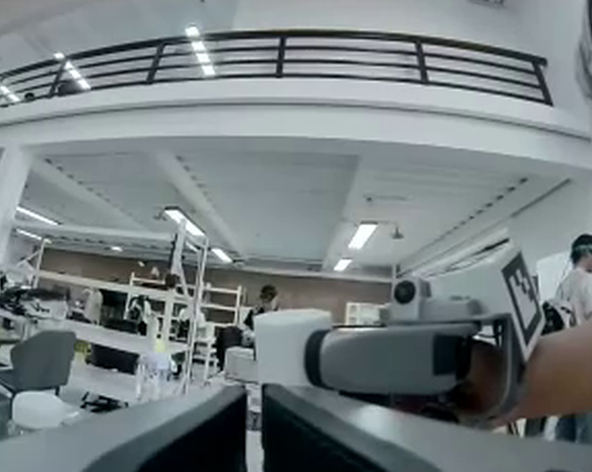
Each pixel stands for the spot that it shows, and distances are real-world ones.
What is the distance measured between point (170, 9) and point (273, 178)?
389.8cm

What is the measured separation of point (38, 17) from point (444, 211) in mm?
6592

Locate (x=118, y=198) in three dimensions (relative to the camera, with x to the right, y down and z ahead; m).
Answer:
(-2.769, -0.592, 4.385)

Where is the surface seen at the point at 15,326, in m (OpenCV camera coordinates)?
(-3.050, 1.026, 2.551)

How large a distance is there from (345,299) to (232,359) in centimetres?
338.5

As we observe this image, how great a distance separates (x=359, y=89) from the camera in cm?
216.5

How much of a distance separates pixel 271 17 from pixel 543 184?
318.6 cm

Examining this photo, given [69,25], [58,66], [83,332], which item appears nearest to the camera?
[83,332]

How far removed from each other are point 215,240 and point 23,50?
596.9 cm

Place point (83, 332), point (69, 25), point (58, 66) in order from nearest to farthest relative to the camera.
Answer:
point (83, 332), point (58, 66), point (69, 25)

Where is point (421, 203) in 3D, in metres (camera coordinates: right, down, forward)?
(1.558, -0.404, 3.771)

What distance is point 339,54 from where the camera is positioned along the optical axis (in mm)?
2600

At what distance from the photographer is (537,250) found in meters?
2.805

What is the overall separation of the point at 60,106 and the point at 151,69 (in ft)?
3.105

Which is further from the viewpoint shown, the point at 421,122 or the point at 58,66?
the point at 58,66

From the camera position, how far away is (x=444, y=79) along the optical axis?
252.9cm

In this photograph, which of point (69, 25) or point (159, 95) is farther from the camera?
point (69, 25)

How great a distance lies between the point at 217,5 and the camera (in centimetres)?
443.1

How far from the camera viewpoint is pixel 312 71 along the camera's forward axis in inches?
101.32

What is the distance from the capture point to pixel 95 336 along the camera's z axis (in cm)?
205.5

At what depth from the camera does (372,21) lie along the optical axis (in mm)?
2816

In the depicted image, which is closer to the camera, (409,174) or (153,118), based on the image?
(153,118)

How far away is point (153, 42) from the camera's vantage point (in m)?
2.675
